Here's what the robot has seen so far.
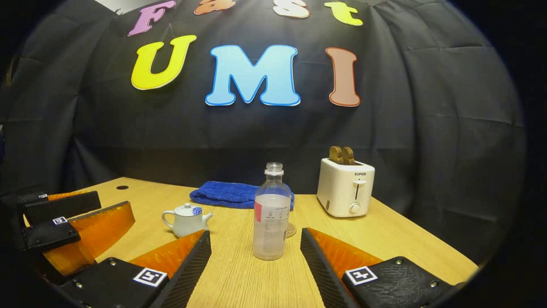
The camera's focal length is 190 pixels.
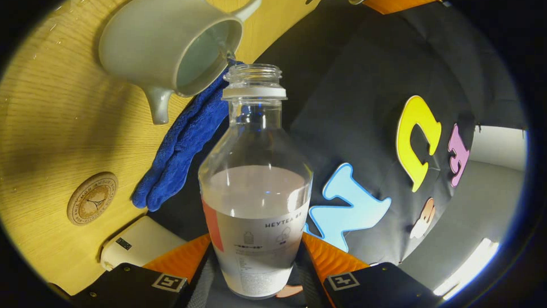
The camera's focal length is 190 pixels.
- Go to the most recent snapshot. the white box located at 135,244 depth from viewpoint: 0.22 meters
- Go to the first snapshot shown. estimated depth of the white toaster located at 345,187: 0.43 meters
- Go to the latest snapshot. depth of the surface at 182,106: 0.25 meters
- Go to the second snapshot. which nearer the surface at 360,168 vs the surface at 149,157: The surface at 149,157
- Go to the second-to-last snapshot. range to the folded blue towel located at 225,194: 0.53 meters
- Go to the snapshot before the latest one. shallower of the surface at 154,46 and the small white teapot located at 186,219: The small white teapot located at 186,219
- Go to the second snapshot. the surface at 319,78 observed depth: 0.41 meters
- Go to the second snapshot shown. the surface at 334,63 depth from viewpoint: 0.42 meters
